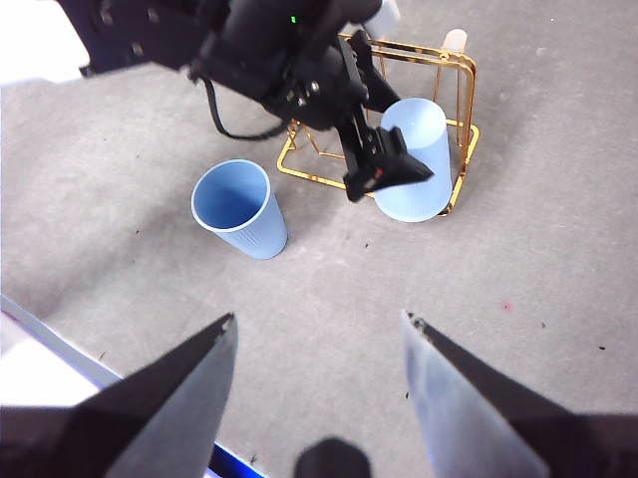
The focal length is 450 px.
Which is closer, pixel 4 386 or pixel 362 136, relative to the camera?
pixel 362 136

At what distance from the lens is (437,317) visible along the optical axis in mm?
463

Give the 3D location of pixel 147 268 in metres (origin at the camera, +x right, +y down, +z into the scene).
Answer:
(-0.222, 0.038, 0.556)

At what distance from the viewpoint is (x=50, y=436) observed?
53 millimetres

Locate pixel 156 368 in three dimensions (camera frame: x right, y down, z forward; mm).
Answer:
(-35, 27, 93)

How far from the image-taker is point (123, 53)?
0.262m

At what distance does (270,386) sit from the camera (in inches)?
18.40

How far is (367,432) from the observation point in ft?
1.417

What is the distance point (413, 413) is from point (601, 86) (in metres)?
0.438

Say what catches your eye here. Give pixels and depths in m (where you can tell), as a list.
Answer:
- upright cup (238,207): 0.519 m
- inverted cup (432,192): 0.429 m
- rack (464,90)

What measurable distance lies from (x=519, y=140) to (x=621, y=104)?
0.122 metres

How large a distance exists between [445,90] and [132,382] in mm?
572

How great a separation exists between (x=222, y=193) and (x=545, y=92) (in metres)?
0.404

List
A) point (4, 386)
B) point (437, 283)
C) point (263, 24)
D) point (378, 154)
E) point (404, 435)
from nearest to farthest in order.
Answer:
point (263, 24), point (378, 154), point (404, 435), point (437, 283), point (4, 386)

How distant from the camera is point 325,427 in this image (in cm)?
44.1

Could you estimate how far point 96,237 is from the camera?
1.937ft

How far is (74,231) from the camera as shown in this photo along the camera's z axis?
602 millimetres
